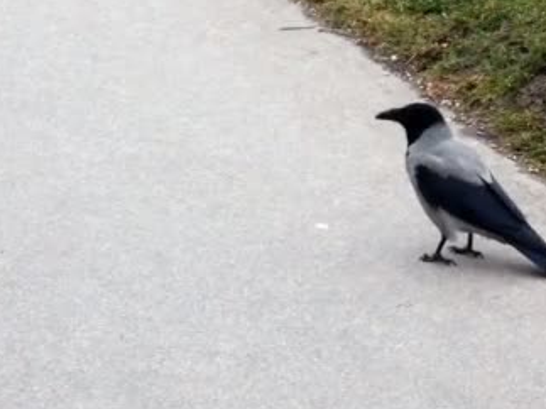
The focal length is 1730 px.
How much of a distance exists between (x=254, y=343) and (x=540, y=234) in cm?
138

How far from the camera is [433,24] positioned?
8.94 metres

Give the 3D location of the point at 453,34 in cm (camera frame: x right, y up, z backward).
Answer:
(91, 86, -876)

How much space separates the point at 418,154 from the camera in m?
6.66

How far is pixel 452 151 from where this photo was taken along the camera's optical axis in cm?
663

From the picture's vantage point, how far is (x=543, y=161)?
7349 millimetres

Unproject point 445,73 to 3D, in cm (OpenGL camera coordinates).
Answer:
(84, 64, -844)

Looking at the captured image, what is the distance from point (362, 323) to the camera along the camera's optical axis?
6036 millimetres

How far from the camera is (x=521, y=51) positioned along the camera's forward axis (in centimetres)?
830

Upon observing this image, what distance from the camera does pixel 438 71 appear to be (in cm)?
847

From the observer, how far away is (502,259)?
6.63 meters

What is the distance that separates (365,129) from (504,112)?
639 mm

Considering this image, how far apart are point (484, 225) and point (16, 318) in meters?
1.73

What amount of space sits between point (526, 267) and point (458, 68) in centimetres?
214

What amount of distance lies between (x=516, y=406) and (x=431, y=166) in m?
1.42

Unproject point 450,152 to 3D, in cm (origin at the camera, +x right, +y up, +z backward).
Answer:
(68, 20, -661)

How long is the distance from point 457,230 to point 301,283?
0.63 m

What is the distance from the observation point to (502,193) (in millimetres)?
6420
